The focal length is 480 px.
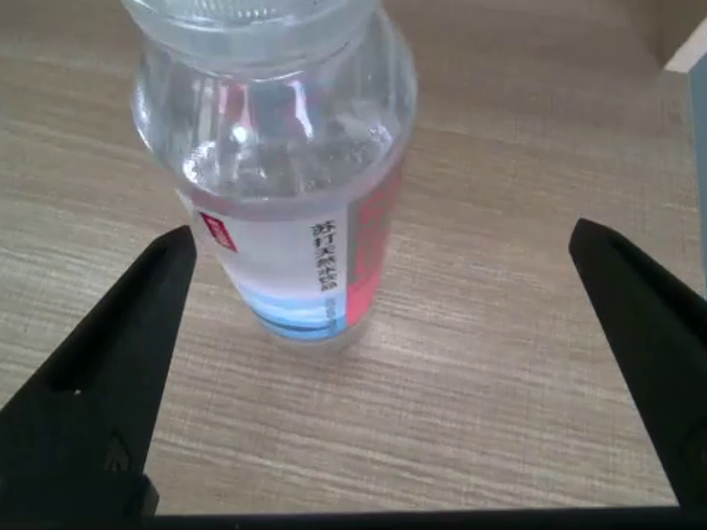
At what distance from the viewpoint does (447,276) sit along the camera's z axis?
0.808 feet

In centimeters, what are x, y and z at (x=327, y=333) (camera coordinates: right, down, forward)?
(-1.0, 2.6, 18.6)

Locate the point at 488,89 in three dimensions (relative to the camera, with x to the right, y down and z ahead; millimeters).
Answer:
(79, -104, 286)

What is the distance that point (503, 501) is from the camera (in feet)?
0.694

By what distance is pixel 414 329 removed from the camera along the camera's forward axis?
23.6 centimetres

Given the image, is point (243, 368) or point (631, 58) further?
point (631, 58)

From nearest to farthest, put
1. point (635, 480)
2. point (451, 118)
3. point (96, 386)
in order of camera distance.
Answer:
point (96, 386) → point (635, 480) → point (451, 118)

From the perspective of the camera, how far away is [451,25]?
302mm

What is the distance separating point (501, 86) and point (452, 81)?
0.029m

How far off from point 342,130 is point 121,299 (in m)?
0.052

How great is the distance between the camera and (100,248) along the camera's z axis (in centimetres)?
24.1

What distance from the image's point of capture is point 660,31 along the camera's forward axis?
306 mm

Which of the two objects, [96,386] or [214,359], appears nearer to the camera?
[96,386]

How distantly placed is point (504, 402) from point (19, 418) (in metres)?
0.201

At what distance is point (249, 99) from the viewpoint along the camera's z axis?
0.262 feet

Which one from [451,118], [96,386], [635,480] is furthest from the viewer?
[451,118]

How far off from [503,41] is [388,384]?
0.221 m

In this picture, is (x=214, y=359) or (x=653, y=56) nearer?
(x=214, y=359)

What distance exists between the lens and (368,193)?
4.04 inches

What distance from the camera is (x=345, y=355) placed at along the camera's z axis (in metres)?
0.230

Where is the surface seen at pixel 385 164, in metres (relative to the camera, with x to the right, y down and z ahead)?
(0.006, -0.021, 0.098)

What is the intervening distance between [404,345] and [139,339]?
0.161 metres

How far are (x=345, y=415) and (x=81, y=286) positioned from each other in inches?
5.64
